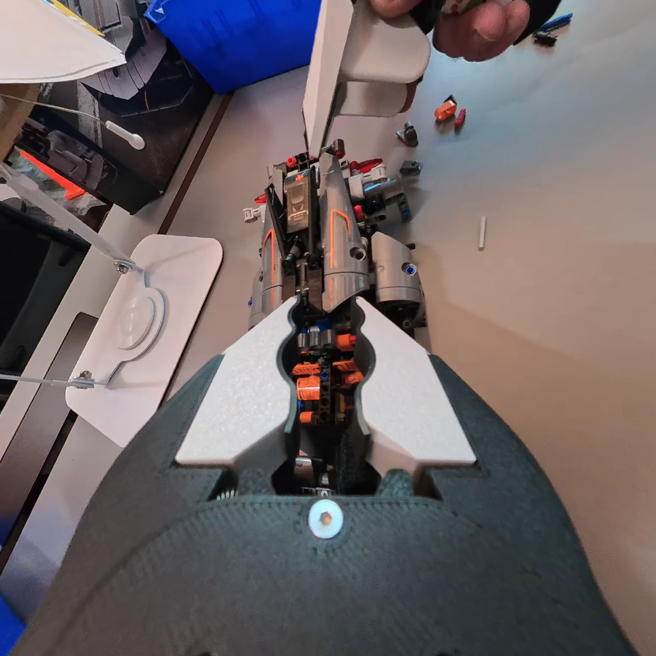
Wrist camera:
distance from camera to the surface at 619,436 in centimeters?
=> 13.1 cm
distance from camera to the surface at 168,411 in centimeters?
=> 7.4 cm
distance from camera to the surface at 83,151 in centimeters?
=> 31.9 cm
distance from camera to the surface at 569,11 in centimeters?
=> 21.3 cm
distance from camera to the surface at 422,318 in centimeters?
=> 17.3 cm
